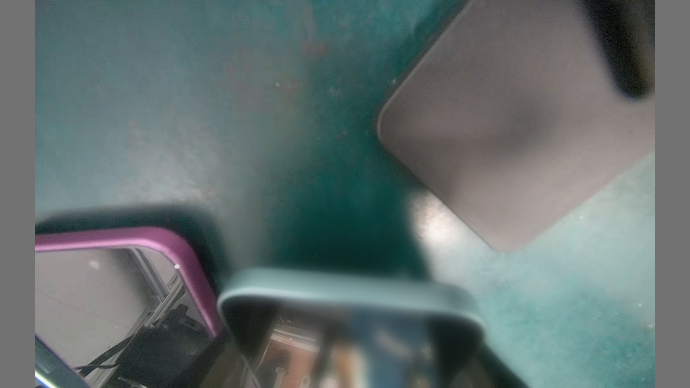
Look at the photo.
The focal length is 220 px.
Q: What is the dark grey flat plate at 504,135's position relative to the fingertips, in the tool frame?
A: 4.9 cm to the right, then 7.2 cm up, then 0.1 cm forward
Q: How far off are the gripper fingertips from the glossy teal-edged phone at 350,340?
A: 1.1 cm
